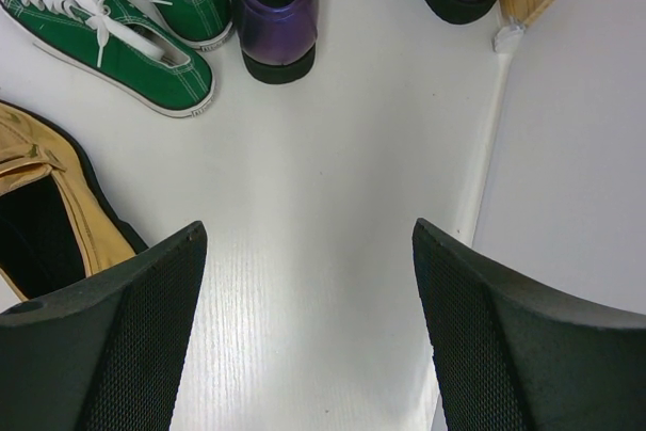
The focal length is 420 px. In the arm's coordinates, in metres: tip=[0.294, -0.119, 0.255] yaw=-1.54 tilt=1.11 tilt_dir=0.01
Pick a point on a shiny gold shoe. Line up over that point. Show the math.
Shiny gold shoe: at (38, 212)
Spot straight below the gripper: (298, 256)
Gap right in the picture ≈ -0.224 m
Gap up in the picture ≈ 0.036 m
Picture right, in the arm's axes = (cos(yaw), sin(yaw)) = (cos(-1.54), sin(-1.54)) = (0.031, -1.000)
Picture up, in the arm's axes = (-sin(yaw), cos(yaw)) = (1.000, 0.031)
Move = gap right × picture right + gap up × picture up = -0.224 × (0.031, -1.000) + 0.036 × (1.000, 0.031) = (0.029, 0.225) m
New position = tip + move = (0.294, -0.119) + (0.029, 0.225) = (0.323, 0.106) m
Distance to move = √(0.029² + 0.225²) = 0.227 m
Lined up before moving (within 0.02 m)? 0.227 ≥ 0.02, so no
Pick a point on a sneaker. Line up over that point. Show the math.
Sneaker: at (81, 20)
Spot straight below the gripper: (298, 256)
Gap right in the picture ≈ -0.191 m
Gap up in the picture ≈ 0.200 m
Picture right, in the arm's axes = (cos(yaw), sin(yaw)) = (cos(-1.54), sin(-1.54)) = (0.031, -1.000)
Picture up, in the arm's axes = (-sin(yaw), cos(yaw)) = (1.000, 0.031)
Move = gap right × picture right + gap up × picture up = -0.191 × (0.031, -1.000) + 0.200 × (1.000, 0.031) = (0.194, 0.197) m
New position = tip + move = (0.294, -0.119) + (0.194, 0.197) = (0.488, 0.078) m
Distance to move = √(0.194² + 0.197²) = 0.276 m
Lined up before moving (within 0.02 m)? 0.276 ≥ 0.02, so no
